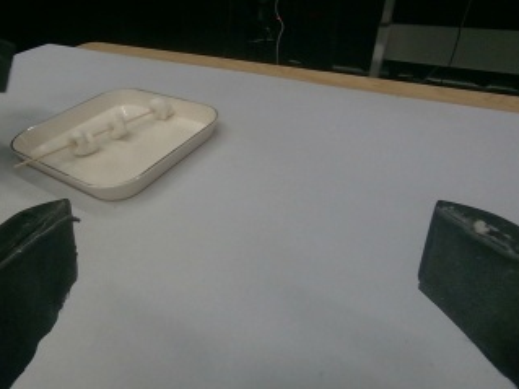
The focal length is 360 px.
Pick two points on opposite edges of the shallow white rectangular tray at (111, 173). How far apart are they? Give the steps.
Actual span: about 15.5 cm
Edges: (51, 175), (201, 104)
Span in pixels = sqrt((201 - 51)^2 + (175 - 104)^2) = 166 px
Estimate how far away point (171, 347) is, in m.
0.173
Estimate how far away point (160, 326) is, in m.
0.182
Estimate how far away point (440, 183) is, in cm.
25.8
